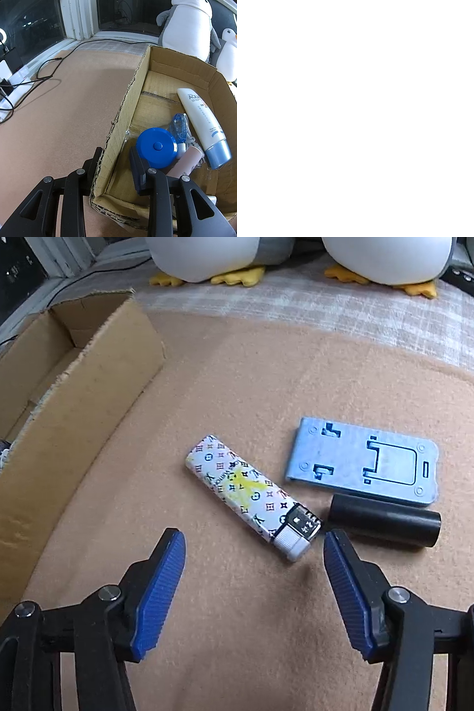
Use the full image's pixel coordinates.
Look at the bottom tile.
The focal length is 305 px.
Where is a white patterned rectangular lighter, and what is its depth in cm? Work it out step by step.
Location: (251, 495)
Endpoints: (237, 514), (267, 478)
Span in the image = √((267 − 237)² + (514 − 478)²) = 47 px
True span ≈ 2.2 cm
Depth = focal length × true span ÷ span in the image = 305 × 2.2 ÷ 47 = 14.3 cm
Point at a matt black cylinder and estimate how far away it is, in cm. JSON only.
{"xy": [384, 520], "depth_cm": 12.1}
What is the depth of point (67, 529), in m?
0.172
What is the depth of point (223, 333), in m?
0.228
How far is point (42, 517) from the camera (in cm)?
15.9
